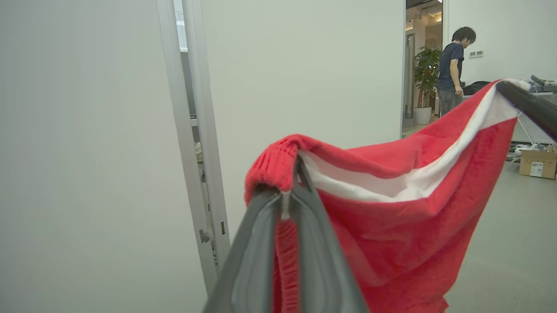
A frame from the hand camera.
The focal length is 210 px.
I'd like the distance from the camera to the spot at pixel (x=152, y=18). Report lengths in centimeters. 39.4 centimeters
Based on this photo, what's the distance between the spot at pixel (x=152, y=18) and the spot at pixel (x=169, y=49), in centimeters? 6.1 centimeters
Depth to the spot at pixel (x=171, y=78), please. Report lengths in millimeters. 431 millimeters
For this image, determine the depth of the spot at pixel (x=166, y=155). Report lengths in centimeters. 44.3 centimeters
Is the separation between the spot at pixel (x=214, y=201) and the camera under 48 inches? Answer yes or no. yes
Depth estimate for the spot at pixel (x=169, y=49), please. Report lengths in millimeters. 422 millimeters
